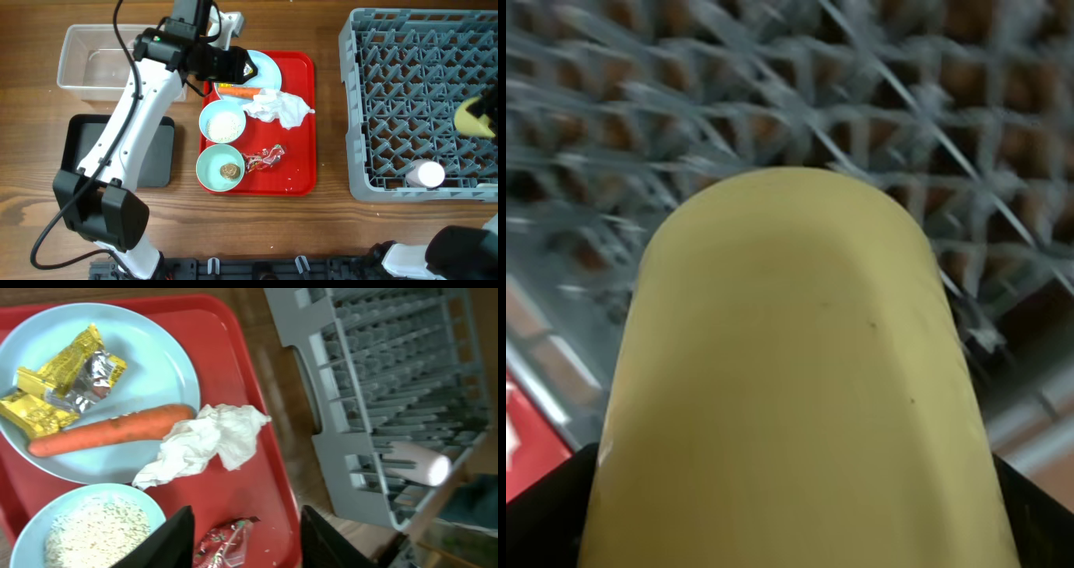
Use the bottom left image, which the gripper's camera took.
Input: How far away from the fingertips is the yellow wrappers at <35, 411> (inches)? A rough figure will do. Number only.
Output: 9
